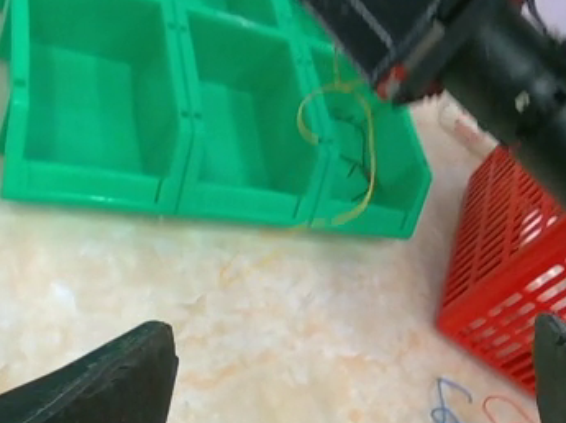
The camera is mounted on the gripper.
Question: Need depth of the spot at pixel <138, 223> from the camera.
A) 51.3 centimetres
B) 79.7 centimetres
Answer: A

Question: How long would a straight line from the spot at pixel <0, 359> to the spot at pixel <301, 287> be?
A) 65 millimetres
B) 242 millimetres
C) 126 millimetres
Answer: B

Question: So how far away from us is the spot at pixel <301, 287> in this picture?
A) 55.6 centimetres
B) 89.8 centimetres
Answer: A

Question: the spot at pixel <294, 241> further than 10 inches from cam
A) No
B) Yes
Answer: B

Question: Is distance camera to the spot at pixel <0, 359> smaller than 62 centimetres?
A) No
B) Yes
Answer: B

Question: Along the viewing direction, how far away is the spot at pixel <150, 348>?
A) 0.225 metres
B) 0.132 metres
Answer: B

